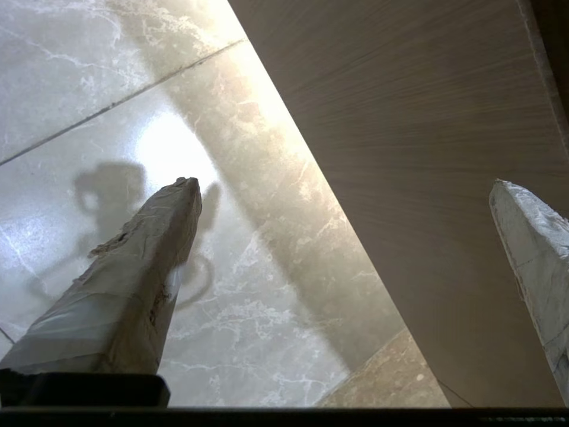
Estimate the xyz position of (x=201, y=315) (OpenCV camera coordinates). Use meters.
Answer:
(-0.122, 0.150, 0.576)

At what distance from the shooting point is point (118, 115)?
1.686 ft

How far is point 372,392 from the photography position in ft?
2.01

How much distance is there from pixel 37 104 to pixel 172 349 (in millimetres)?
373

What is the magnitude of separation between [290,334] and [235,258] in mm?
159

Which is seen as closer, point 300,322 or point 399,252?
point 399,252

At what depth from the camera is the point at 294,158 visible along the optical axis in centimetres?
59.4

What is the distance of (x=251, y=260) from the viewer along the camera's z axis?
1.937 ft

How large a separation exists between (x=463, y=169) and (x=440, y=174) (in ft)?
0.07

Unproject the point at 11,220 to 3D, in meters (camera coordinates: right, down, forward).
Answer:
(-0.332, 0.009, 0.491)

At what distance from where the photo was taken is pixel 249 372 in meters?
0.61

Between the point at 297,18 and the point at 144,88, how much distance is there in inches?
12.50

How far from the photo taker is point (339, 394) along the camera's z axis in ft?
2.13

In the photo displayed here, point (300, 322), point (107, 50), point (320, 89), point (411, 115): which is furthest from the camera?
point (300, 322)

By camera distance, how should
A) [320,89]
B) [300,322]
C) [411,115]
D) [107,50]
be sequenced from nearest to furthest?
[411,115] < [320,89] < [107,50] < [300,322]

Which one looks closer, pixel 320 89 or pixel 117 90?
pixel 320 89

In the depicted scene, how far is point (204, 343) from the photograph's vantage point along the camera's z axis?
58.2 cm

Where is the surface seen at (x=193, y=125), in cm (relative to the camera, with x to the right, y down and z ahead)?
(-12.5, -12.2, 54.3)

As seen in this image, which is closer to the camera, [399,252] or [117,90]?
[399,252]

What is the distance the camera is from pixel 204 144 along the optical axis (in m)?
0.55

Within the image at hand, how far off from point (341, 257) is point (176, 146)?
12.26 inches

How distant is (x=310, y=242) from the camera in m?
0.62

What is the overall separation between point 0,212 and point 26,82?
0.16 m
